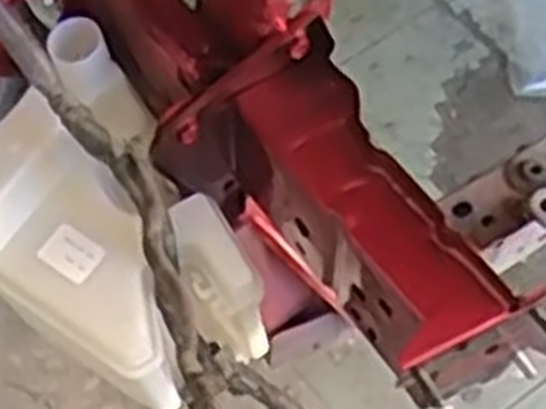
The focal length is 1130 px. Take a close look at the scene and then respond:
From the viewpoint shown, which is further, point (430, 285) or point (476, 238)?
point (476, 238)

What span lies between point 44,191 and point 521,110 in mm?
1171

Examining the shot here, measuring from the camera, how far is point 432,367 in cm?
64.9

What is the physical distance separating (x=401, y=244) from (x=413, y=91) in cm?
116.4

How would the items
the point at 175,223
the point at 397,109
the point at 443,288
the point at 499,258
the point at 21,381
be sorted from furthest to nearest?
the point at 397,109 > the point at 21,381 > the point at 499,258 > the point at 175,223 > the point at 443,288

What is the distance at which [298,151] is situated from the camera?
0.720 meters

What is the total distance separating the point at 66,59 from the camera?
0.742 m

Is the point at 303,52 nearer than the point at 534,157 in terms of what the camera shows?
Yes

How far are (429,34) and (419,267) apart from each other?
4.187 ft

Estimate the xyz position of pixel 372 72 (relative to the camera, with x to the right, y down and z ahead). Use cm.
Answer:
(15.8, -21.2, 183.0)

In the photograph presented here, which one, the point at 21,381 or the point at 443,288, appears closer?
the point at 443,288

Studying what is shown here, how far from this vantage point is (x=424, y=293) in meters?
0.650

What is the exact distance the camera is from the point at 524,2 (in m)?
1.872

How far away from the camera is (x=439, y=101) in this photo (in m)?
1.790

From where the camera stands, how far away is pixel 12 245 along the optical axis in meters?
0.730

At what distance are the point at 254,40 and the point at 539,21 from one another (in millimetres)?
1219

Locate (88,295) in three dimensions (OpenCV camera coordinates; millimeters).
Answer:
(-119, 59, 724)

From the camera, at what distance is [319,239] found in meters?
0.724

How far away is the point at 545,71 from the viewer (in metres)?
1.724

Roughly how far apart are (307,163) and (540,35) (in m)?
1.182

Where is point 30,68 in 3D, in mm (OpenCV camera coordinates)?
(-149, -84, 685)

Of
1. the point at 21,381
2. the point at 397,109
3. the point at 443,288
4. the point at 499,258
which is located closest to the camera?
the point at 443,288

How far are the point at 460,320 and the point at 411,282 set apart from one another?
3.5 centimetres
